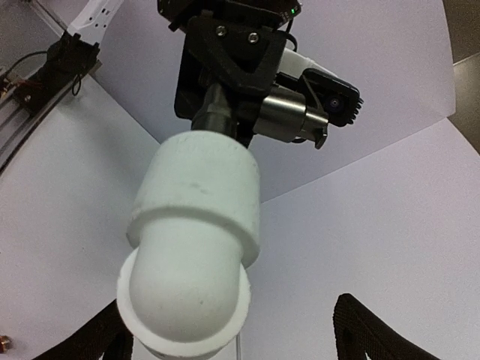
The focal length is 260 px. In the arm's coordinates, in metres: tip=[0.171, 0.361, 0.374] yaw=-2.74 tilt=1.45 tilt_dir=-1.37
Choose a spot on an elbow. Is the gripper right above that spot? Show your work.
Elbow: at (191, 247)
Where the gripper would land: (9, 328)
Error right in the image ≈ -0.052 m (measured parallel to the ground, though from here the point appears right of the landing spot)
Error up in the image ≈ -0.007 m (measured parallel to the ground, though from here the point appears above the landing spot)
Image right, in the arm's axes = (cos(yaw), sin(yaw)) = (cos(-2.74), sin(-2.74)) = (-0.920, -0.391)
Image up, in the arm's axes = (-sin(yaw), cos(yaw)) = (0.391, -0.920)
Move = error right × image right + error up × image up = -0.052 × (-0.920, -0.391) + (-0.007) × (0.391, -0.920) = (0.045, 0.027) m
New position = tip + move = (0.171, 0.361) + (0.045, 0.027) = (0.216, 0.388) m
Distance to move = √(0.045² + 0.027²) = 0.052 m
Lined up (within 0.02 m)? 0.052 ≥ 0.02, so no
